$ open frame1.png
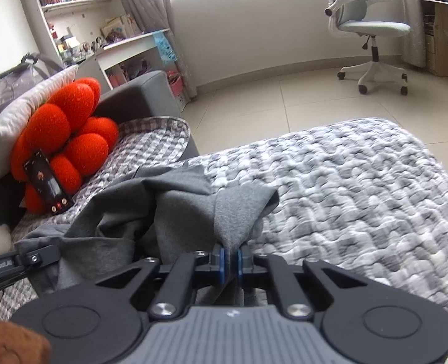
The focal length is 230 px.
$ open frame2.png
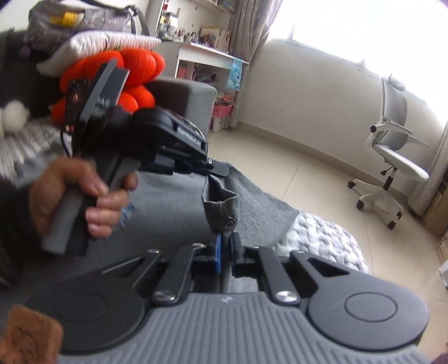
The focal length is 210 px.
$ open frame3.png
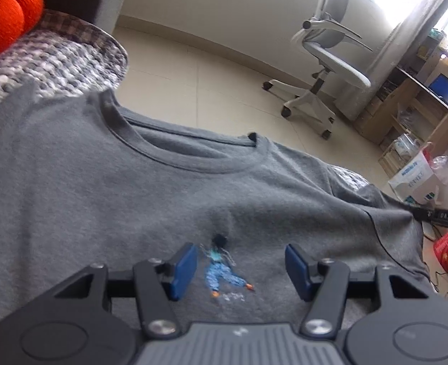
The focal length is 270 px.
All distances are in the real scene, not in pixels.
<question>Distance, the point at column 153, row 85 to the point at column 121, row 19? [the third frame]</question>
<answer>91.5 cm.</answer>
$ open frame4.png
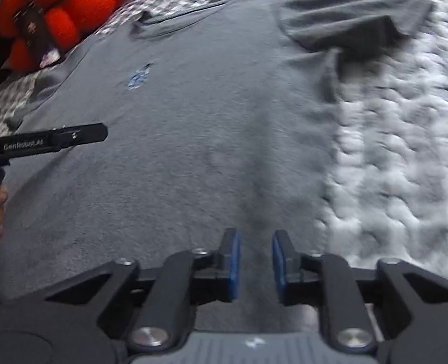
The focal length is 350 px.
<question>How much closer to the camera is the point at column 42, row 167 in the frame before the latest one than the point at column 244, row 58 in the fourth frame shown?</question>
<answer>16.7 cm.</answer>
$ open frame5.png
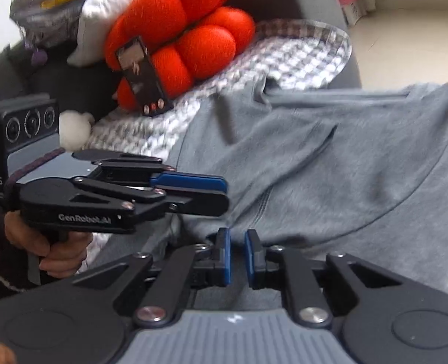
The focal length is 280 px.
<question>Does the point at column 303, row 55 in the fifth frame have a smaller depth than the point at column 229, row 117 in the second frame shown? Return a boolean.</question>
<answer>True</answer>
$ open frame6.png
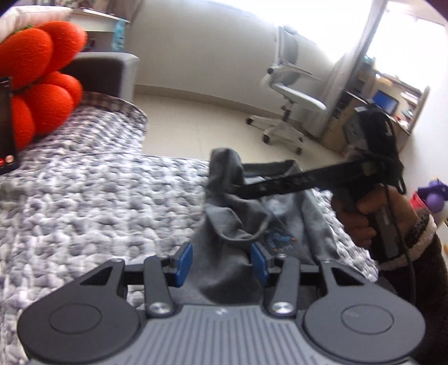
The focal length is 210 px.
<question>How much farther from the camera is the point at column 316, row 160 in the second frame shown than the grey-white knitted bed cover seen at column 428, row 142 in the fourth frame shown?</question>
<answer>168.3 cm.</answer>
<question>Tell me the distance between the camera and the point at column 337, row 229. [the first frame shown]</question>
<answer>19.9 cm.</answer>
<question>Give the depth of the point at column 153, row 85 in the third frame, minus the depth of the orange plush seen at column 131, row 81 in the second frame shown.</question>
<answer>65.8 cm.</answer>
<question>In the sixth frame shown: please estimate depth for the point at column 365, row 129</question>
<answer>17.3 cm.</answer>
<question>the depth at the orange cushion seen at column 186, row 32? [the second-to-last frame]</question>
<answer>52.2 cm.</answer>
